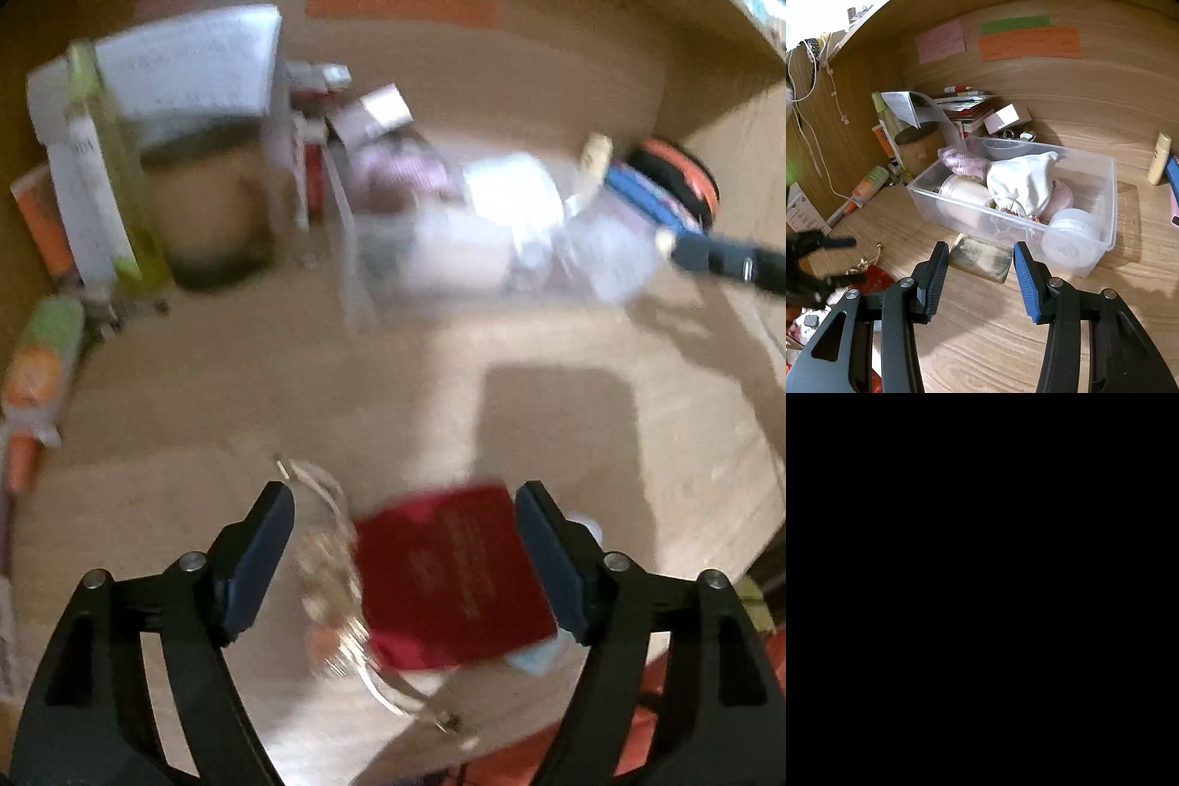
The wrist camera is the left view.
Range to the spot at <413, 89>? 12.2in
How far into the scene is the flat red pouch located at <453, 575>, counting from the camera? 5.0in
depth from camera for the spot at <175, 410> 7.2in
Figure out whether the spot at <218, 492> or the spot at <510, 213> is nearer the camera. The spot at <218, 492>
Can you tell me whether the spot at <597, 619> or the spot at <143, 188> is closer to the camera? The spot at <597, 619>
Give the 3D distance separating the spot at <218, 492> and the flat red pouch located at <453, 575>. 4.4in
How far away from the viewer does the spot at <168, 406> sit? 7.3in
